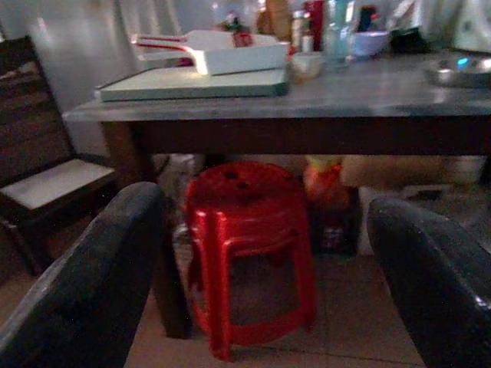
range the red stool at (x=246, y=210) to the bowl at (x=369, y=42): 58.0 centimeters
